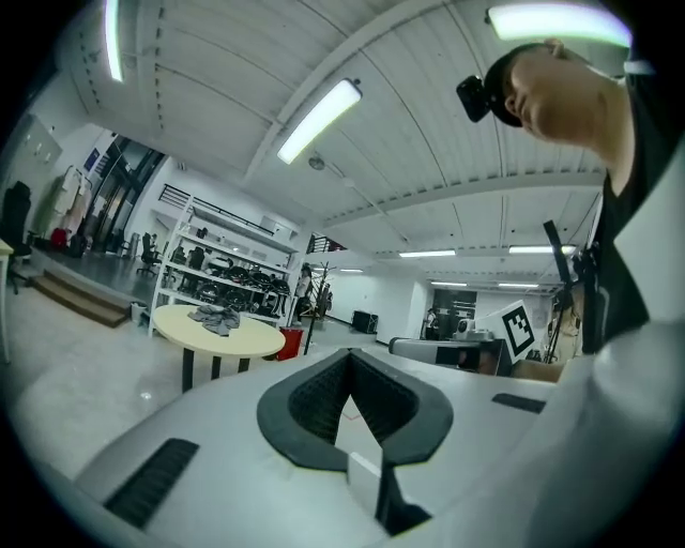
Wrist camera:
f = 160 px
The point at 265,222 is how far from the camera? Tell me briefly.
Its depth is about 738 centimetres.
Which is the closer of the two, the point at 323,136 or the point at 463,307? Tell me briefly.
The point at 323,136.
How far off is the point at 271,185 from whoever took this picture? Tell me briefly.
That's 269 centimetres.
